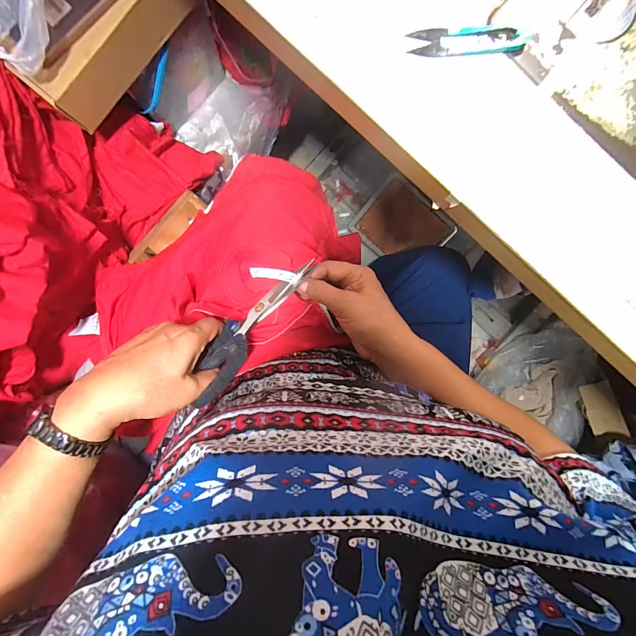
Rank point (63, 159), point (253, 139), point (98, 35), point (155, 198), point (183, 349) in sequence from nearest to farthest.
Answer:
point (183, 349) → point (98, 35) → point (63, 159) → point (155, 198) → point (253, 139)

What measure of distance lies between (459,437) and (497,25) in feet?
1.116

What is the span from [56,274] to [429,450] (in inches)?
19.47

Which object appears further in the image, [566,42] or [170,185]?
[170,185]

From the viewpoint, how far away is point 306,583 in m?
0.134

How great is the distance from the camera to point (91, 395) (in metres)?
0.246

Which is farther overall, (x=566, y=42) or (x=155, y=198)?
(x=155, y=198)

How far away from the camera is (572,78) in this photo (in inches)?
11.57

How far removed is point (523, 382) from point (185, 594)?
1.035m

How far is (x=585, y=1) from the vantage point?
289mm

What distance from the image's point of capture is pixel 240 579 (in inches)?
5.30

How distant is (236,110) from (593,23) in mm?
518

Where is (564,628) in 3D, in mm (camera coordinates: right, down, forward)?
(115, 145, 158)

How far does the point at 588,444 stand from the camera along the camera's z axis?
898mm

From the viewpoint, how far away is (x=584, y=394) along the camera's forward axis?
868 millimetres

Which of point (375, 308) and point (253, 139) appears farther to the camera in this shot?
point (253, 139)

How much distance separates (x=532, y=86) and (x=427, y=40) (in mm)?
101

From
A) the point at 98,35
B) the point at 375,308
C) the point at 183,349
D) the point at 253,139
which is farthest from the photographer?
the point at 253,139

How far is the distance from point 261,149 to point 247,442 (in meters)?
0.609

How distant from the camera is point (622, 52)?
0.294 meters

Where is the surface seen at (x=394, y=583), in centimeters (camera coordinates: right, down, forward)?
(3.2, 11.1, 14.2)

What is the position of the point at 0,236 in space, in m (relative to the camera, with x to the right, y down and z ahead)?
(-0.314, -0.081, 0.335)

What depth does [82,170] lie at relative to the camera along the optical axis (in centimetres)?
46.3
